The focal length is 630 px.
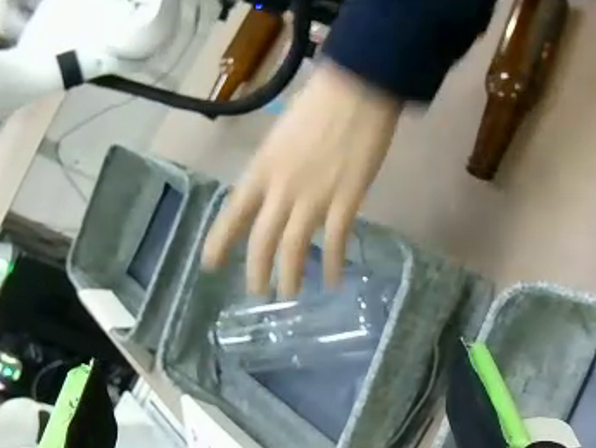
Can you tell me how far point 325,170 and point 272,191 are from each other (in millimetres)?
40

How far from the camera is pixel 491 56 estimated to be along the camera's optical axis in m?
0.607

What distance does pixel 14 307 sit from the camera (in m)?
1.790

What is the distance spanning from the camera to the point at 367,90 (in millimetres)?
409

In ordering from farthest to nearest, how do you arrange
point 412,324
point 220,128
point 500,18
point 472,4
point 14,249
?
point 14,249
point 220,128
point 500,18
point 412,324
point 472,4

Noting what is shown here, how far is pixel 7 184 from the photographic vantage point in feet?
6.142

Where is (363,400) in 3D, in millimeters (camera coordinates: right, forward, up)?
(48, 438, -126)

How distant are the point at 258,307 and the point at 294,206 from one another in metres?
0.271

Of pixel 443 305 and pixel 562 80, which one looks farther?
pixel 562 80

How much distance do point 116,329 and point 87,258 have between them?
211 millimetres

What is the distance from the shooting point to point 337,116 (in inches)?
16.34

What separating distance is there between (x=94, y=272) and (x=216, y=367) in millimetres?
347

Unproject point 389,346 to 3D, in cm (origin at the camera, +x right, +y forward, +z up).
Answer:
(6.5, 43.9, -8.7)

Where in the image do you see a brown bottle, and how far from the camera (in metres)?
(515, 82), 0.526 metres

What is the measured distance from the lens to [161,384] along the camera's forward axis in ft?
2.583

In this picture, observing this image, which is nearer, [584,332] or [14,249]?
[584,332]

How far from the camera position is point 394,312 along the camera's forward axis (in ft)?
1.436

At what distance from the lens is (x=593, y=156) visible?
48.4cm
